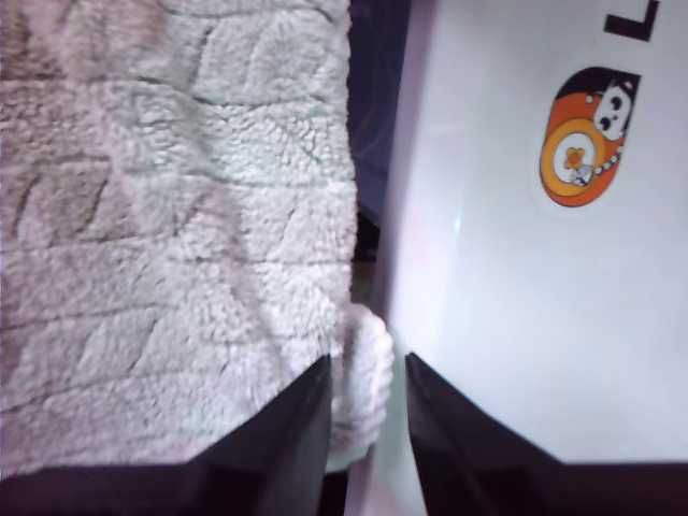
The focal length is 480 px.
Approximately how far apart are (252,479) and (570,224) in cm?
14.9

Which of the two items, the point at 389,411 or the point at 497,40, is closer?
the point at 497,40

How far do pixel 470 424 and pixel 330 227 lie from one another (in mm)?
73

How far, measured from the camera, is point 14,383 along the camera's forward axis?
0.439 feet

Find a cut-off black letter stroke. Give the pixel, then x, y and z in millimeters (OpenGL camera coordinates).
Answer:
(634, 23), at (94, 80, -161)

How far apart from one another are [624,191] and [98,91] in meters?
0.17

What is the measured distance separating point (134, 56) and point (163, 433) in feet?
0.35

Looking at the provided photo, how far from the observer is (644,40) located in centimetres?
16.4

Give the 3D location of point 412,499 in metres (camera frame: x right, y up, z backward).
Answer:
(0.024, -0.092, -0.191)

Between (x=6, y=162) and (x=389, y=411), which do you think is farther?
(x=389, y=411)

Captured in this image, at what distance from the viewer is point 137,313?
0.455 ft

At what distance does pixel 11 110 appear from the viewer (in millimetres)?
118

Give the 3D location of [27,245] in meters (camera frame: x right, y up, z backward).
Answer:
(-0.084, 0.005, -0.126)

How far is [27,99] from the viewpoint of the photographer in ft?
0.39

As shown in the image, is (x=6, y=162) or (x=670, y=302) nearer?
(x=6, y=162)

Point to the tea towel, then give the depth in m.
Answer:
(173, 214), 0.133 m

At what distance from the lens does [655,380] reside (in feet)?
0.71

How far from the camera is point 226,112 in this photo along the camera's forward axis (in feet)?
0.43

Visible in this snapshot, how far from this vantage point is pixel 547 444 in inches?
8.10
